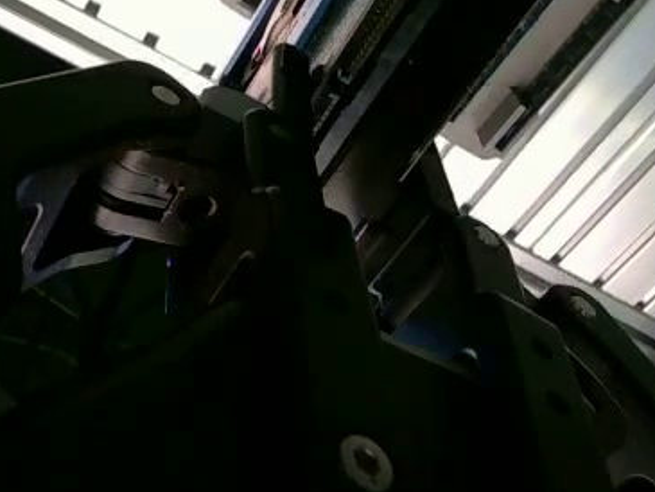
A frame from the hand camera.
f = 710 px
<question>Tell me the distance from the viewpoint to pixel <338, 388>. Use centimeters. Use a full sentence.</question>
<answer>The z-distance from the camera to pixel <338, 388> is 7.5 centimeters.</answer>
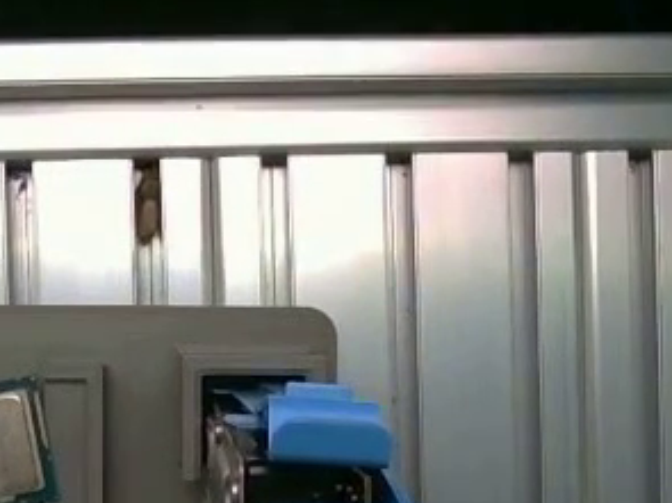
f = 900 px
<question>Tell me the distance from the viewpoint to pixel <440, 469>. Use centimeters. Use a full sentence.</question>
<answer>The z-distance from the camera to pixel <440, 469> is 28.8 centimeters.</answer>
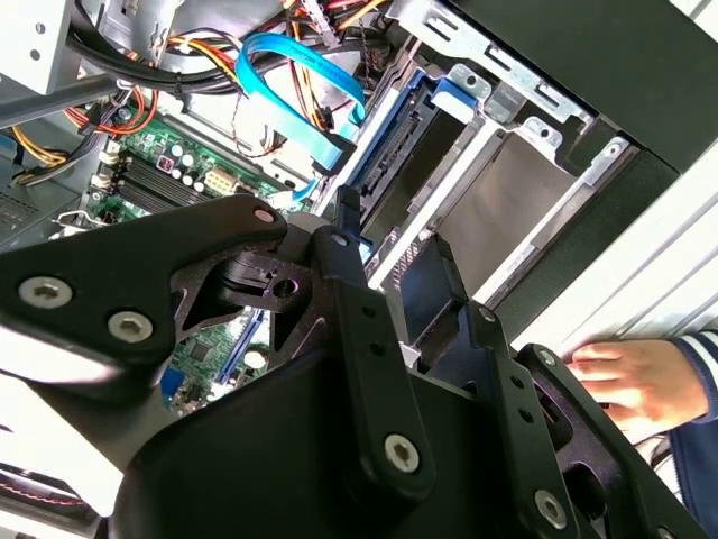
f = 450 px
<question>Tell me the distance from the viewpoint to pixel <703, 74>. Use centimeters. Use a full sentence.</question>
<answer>The z-distance from the camera to pixel <703, 74> is 14.5 centimeters.</answer>
